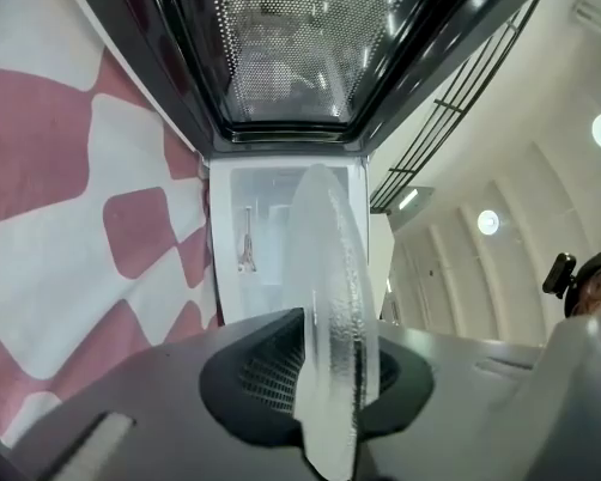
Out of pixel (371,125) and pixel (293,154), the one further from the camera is pixel (293,154).
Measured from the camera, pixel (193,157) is 20.5 centimeters away.
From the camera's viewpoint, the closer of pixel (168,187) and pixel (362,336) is pixel (362,336).
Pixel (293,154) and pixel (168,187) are 16.3 centimeters apart.
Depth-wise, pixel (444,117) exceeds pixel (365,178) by 171.2 centimeters.
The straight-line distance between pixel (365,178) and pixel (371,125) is 10.3 centimeters.
